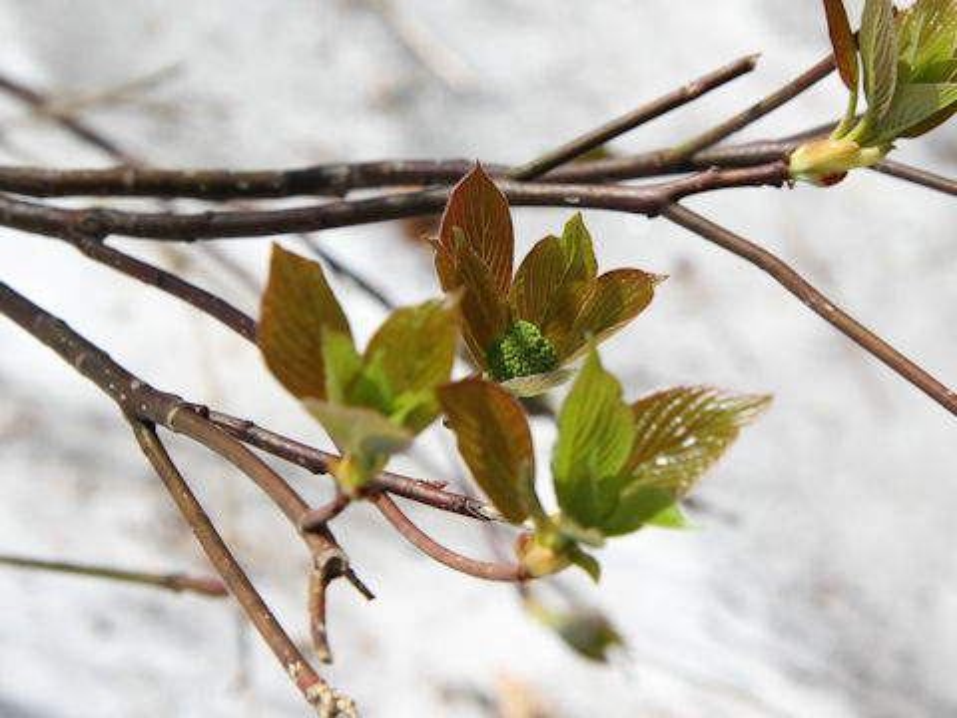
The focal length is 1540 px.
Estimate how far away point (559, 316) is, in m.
0.33
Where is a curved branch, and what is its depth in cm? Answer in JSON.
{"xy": [441, 551], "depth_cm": 28.7}
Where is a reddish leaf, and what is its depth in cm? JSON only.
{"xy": [298, 324], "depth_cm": 26.8}
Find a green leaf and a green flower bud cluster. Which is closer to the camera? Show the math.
Green leaf: pixel (591, 439), depth ≈ 27.5 cm
Green flower bud cluster: pixel (521, 354), depth ≈ 31.1 cm
Depths: 27.5 < 31.1
Closer: green leaf
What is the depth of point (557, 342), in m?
0.32
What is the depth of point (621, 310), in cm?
32.1
